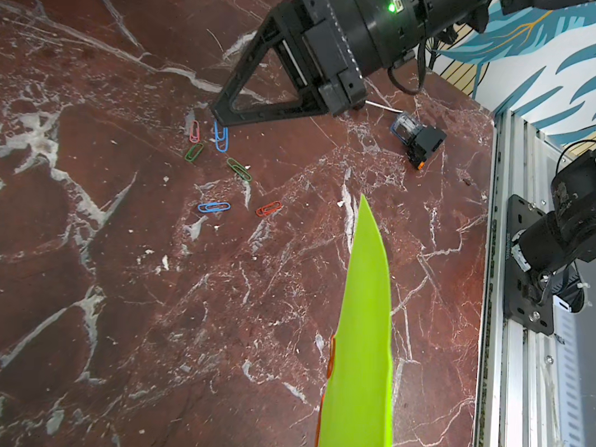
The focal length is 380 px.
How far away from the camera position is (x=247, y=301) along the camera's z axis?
13.04 inches

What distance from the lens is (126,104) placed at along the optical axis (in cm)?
40.2

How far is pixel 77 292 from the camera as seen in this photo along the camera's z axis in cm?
30.4

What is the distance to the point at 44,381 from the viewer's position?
10.64 inches

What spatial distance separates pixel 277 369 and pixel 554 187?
1.174 ft

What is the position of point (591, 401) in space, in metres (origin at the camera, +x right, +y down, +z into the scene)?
(0.344, 0.196, 0.366)

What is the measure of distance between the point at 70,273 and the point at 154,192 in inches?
3.48

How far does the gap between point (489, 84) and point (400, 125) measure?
266 mm

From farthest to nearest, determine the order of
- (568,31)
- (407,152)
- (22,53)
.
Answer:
(568,31), (407,152), (22,53)

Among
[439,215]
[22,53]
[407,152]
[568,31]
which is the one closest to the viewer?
[22,53]

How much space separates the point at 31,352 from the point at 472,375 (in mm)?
359

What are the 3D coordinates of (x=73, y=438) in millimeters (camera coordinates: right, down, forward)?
(-134, 125, 257)

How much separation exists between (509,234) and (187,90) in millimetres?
422

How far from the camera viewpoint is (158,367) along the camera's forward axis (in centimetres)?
28.9

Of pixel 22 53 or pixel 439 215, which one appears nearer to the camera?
pixel 22 53

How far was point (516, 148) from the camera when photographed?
59.3 centimetres

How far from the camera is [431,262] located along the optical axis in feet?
1.352

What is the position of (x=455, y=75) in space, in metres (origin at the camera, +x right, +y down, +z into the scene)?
(0.283, -0.246, 0.648)

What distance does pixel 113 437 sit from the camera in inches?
10.30

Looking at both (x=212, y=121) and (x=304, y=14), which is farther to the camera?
(x=212, y=121)

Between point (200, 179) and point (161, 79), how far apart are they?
0.118m

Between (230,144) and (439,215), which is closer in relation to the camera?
(230,144)

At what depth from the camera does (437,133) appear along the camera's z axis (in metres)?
0.504
